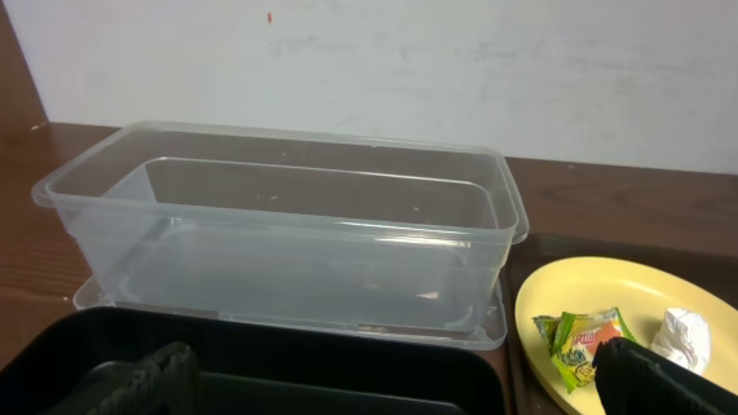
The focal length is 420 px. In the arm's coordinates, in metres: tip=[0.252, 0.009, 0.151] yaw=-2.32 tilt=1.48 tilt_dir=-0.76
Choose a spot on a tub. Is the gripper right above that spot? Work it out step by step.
Tub: at (288, 226)
Going straight down, the gripper lands: below the picture
Offset right in the picture ≈ -0.060 m
Offset up in the picture ≈ 0.157 m
Picture right, in the arm's axes = (cos(yaw), sin(yaw)) = (cos(-2.32), sin(-2.32)) = (-0.681, -0.732)
Picture up, in the arm's axes = (-sin(yaw), cos(yaw)) = (0.732, -0.681)
Move = offset right · picture right + offset up · picture up = -0.060 · (-0.681, -0.732) + 0.157 · (0.732, -0.681) = (0.156, -0.063) m
New position = tip + move = (0.252, 0.009) + (0.156, -0.063) = (0.408, -0.054) m
Length of the move = √(0.156² + (-0.063)²) = 0.168 m
Lined up (within 0.02 m)? 0.168 ≥ 0.02, so no
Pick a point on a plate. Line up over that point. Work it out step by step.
Plate: at (650, 303)
Going straight down, the gripper lands: below the picture
Offset right in the picture ≈ 0.226 m
Offset up in the picture ≈ 0.194 m
Picture right, in the arm's axes = (cos(yaw), sin(yaw)) = (cos(-2.32), sin(-2.32)) = (-0.681, -0.732)
Picture up, in the arm's axes = (-sin(yaw), cos(yaw)) = (0.732, -0.681)
Move = offset right · picture right + offset up · picture up = 0.226 · (-0.681, -0.732) + 0.194 · (0.732, -0.681) = (-0.012, -0.298) m
New position = tip + move = (0.252, 0.009) + (-0.012, -0.298) = (0.240, -0.289) m
Length of the move = √((-0.012)² + (-0.298)²) = 0.298 m
Already lined up (within 0.02 m)? 0.298 ≥ 0.02, so no
